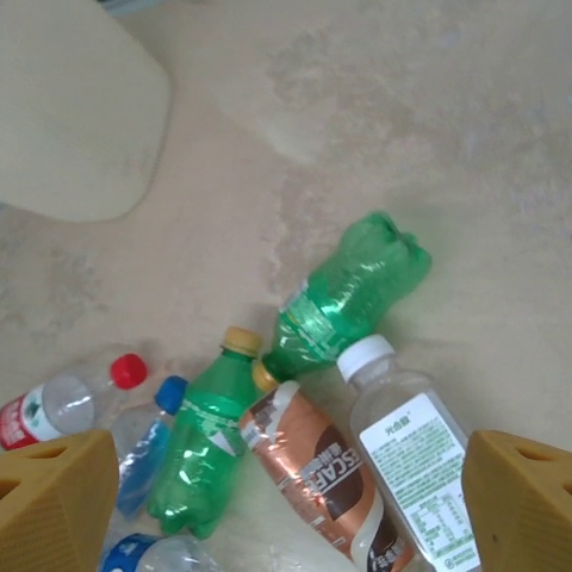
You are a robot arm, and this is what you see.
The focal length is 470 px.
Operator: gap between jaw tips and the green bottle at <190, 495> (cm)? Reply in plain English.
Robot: Measured at the fingertips, my distance to the green bottle at <190, 495> is 29.4 cm.
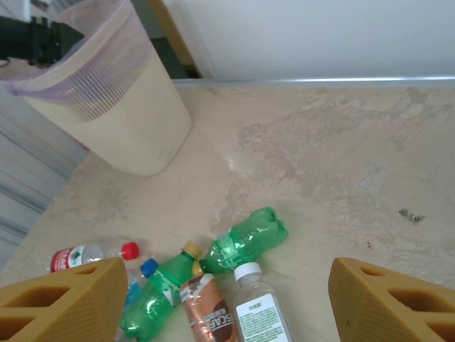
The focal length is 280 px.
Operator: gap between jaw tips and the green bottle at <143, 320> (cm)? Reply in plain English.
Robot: Measured at the fingertips, my distance to the green bottle at <143, 320> is 38.6 cm.
